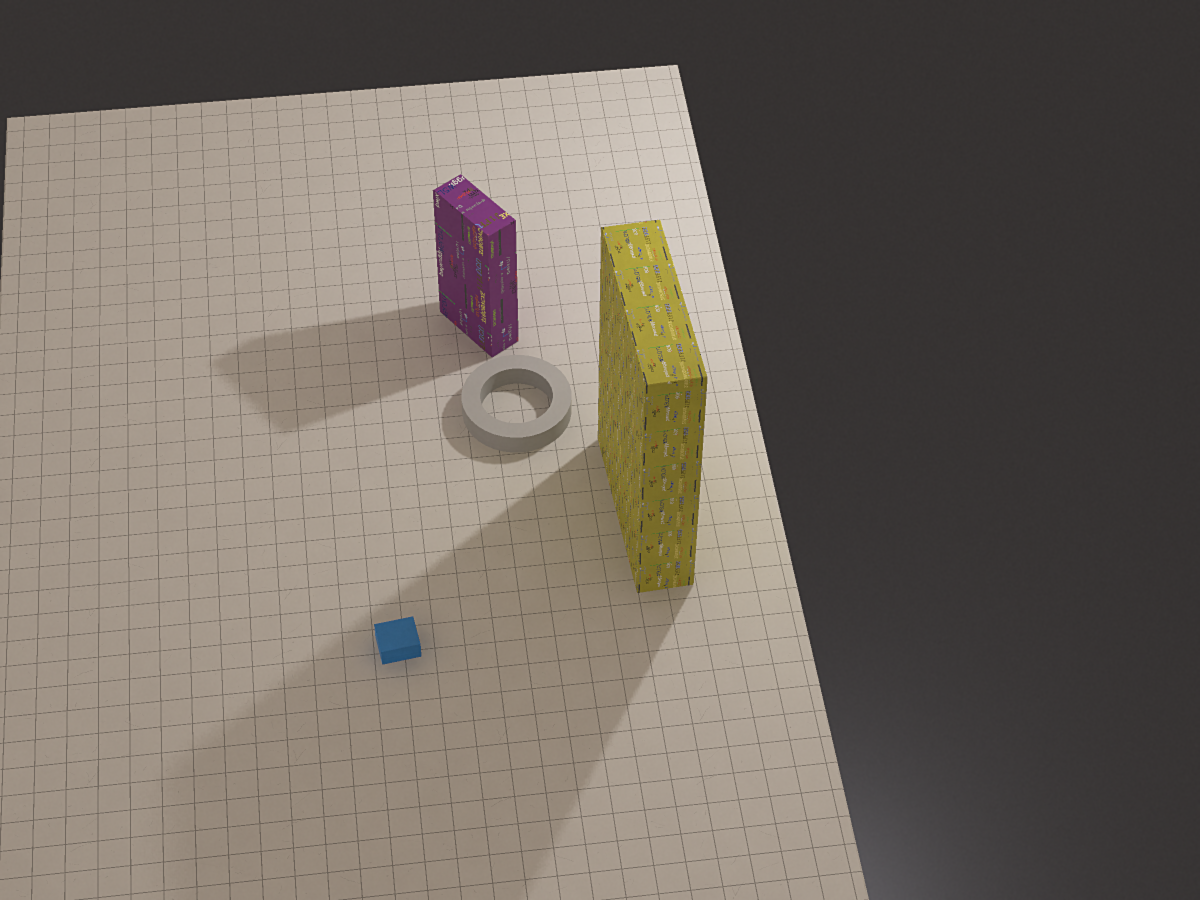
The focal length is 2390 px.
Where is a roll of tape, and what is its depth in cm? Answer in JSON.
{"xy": [516, 432], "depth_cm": 246.2}
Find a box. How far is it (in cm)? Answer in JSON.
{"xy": [476, 265], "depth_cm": 247.4}
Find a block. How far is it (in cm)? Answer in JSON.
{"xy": [397, 640], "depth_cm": 229.5}
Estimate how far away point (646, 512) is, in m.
2.265
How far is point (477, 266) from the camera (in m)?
2.473
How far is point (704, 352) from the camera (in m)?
2.569
